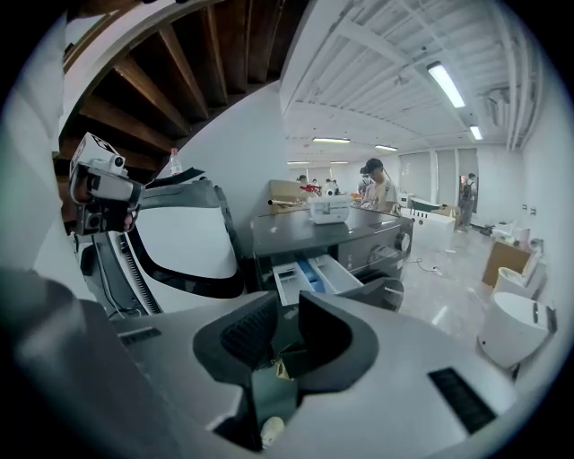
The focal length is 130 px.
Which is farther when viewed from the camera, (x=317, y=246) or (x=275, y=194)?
(x=275, y=194)

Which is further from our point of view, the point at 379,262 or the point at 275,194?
the point at 275,194

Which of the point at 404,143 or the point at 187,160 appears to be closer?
the point at 187,160

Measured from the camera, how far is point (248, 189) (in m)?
1.562

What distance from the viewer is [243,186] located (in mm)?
1531

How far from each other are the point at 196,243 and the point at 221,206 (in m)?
0.769

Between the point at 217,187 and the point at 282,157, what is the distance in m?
0.902

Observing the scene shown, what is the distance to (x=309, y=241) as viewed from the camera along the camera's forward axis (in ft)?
1.152

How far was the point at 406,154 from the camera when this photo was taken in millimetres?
3723

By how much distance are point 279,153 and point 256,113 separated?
584 mm

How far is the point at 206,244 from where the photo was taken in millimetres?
418

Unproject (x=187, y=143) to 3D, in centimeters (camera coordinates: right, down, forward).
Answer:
(-113.8, -93.7, 117.7)

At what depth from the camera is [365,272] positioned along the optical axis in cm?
36.8

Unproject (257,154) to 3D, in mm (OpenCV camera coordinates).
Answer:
(-366, -864, 1490)

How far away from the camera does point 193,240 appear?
15.00 inches

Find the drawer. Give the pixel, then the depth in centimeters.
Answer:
(310,274), 30.9 centimeters

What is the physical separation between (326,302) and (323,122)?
3753mm

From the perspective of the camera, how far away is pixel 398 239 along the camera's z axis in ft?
1.259
